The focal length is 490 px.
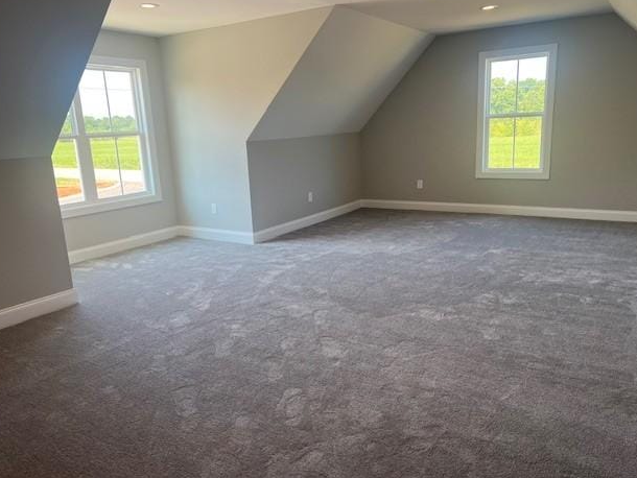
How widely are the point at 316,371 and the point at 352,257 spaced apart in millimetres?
2264

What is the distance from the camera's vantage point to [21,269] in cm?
346

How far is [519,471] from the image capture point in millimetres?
1825

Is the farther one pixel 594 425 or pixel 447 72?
pixel 447 72

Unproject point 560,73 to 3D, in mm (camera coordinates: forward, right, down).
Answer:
(5788, 2868, -1964)

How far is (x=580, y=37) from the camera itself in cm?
561

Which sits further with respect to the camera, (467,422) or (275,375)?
(275,375)

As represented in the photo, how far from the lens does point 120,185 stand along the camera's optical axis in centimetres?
542

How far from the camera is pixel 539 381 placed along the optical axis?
2.42 meters

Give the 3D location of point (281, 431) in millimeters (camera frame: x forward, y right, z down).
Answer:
(2119, -160, 834)

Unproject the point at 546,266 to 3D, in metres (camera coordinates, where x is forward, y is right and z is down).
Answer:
(4.20, 1.96, 0.24)

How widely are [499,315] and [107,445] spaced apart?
241 cm

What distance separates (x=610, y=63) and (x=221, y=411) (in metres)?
5.69

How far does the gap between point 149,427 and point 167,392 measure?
0.94 feet

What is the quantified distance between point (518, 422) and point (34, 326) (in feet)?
10.2

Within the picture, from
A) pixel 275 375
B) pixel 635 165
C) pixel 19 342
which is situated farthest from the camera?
pixel 635 165

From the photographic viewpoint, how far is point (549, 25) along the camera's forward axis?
5.74 m

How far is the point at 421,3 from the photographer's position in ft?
14.8

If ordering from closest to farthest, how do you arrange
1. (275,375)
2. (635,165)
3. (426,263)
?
(275,375) < (426,263) < (635,165)

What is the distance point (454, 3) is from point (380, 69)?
157 cm

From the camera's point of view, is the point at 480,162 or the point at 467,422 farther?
the point at 480,162

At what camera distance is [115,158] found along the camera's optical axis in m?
5.31

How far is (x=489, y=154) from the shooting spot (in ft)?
21.4
